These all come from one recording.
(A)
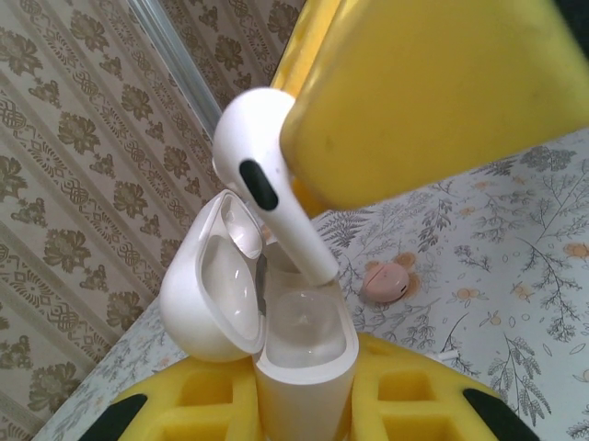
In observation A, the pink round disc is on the right.
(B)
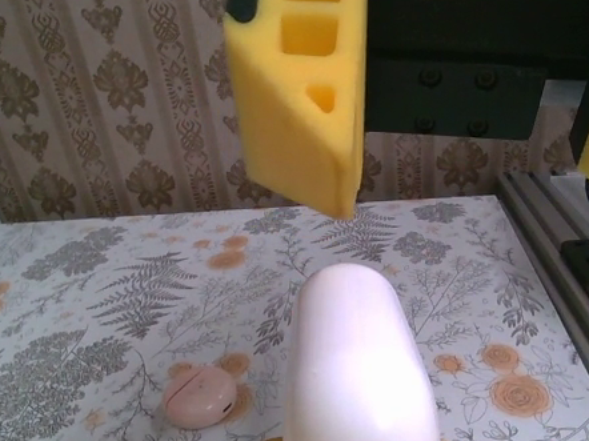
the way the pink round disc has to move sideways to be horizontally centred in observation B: right.
